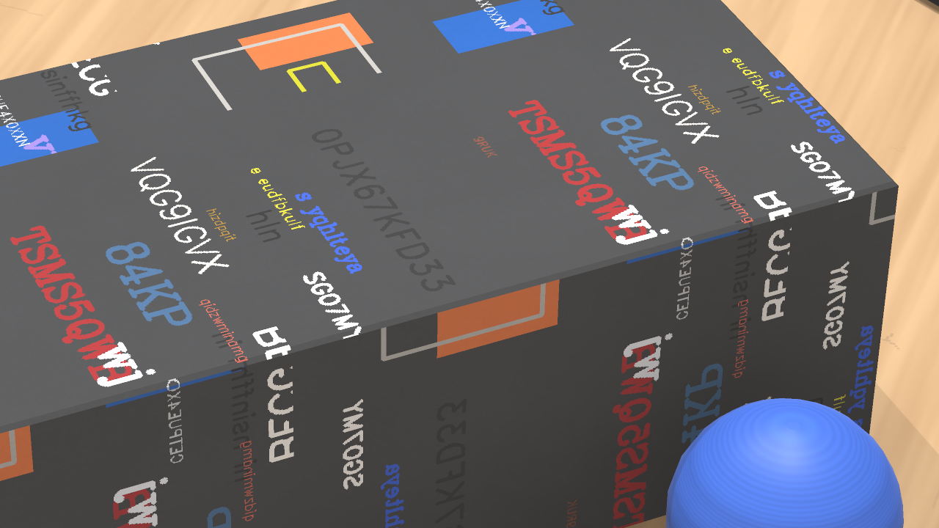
(1) Could you estimate how far the surface at x=377, y=77 is from the camera? A rough figure will do.
Solution: 64 cm
(2) If I'm looking through this camera, how far away is the surface at x=870, y=378? A rough figure will do.
Solution: 65 cm
(3) Quick one: depth of the surface at x=736, y=319? A rough figure will do.
Solution: 62 cm
(4) Can you tell how far the surface at x=512, y=367 is from the camera? A rough figure will do.
Solution: 60 cm
(5) Is the surface at x=733, y=2 in front of the surface at x=739, y=328, as seen from the camera? Answer yes or no.
Solution: no
(6) What's the range from the camera to the surface at x=644, y=466? A rough figure will do.
Solution: 63 cm
